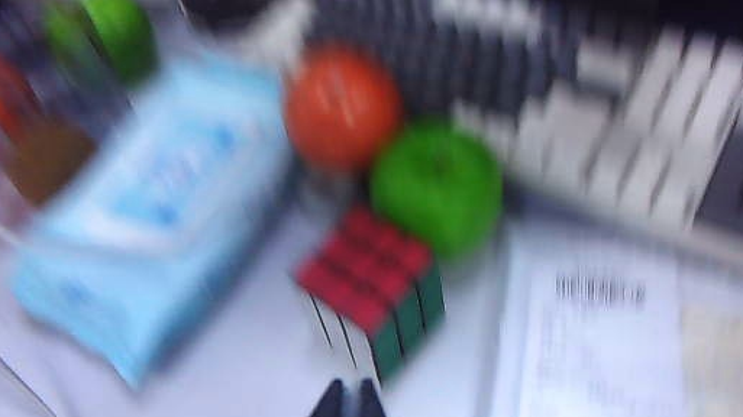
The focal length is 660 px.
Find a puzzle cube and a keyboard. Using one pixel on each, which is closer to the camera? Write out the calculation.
Puzzle cube: pixel (370, 283), depth ~ 34.1 cm
Keyboard: pixel (717, 145), depth ~ 39.3 cm
Comparison: 34.1 < 39.3
Closer: puzzle cube
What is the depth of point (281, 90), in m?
0.477
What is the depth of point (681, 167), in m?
0.390
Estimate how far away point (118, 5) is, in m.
0.536
